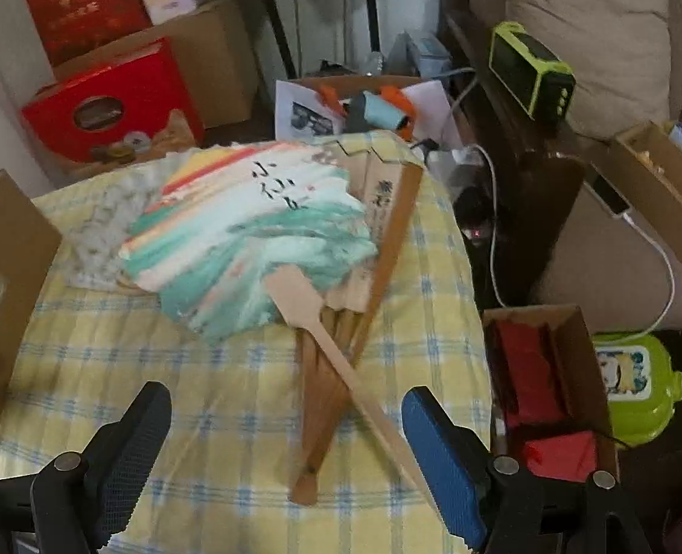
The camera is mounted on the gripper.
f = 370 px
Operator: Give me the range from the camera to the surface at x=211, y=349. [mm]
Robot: 243 mm.
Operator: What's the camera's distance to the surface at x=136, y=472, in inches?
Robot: 2.8 in.
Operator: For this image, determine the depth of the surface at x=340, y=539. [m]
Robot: 0.170 m.
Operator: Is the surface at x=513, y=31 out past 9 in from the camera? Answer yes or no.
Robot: Yes.
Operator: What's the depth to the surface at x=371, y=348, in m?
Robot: 0.239 m.
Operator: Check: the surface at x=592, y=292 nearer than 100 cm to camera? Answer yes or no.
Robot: Yes.
